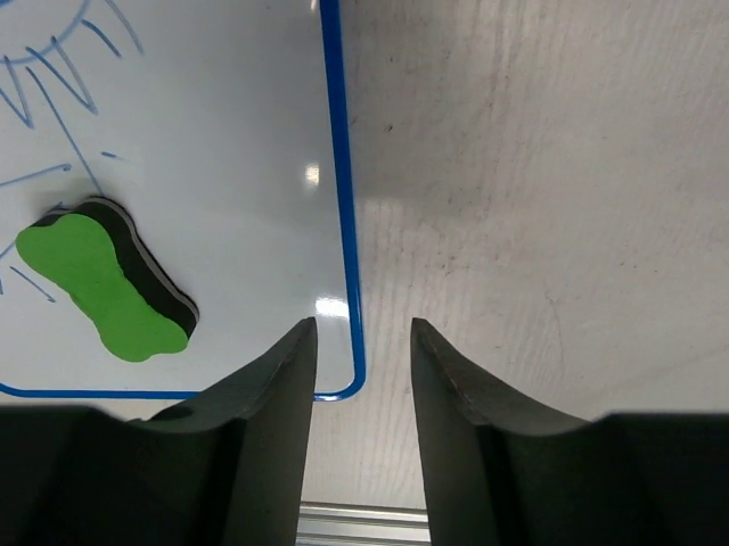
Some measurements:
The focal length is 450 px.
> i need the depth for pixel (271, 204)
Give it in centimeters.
17.3
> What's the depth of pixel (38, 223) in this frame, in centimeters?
16.6
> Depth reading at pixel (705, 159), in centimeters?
15.4
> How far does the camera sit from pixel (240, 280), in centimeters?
19.5
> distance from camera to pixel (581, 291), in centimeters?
19.0
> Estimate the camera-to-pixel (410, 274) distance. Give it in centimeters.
18.9
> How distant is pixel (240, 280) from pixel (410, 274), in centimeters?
7.4
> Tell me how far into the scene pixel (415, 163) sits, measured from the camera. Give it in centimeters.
16.1
